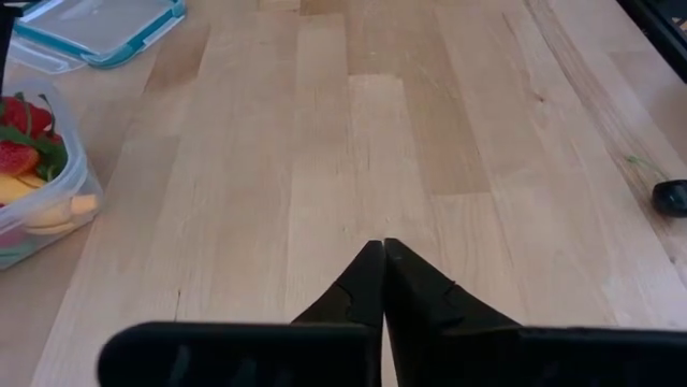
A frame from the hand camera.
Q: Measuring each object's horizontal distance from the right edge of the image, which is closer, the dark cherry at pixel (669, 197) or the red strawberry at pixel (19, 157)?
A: The dark cherry.
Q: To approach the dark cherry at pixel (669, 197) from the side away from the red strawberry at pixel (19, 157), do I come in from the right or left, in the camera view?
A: Right.
